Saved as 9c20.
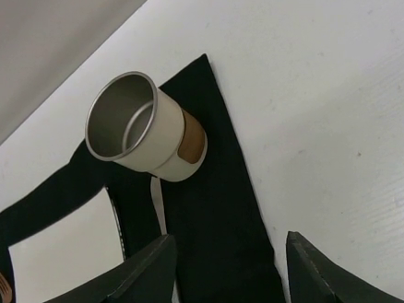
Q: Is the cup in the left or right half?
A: left
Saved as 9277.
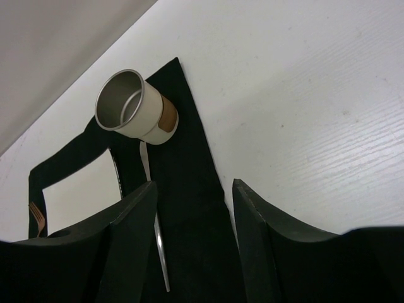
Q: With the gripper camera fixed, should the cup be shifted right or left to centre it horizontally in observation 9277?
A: right
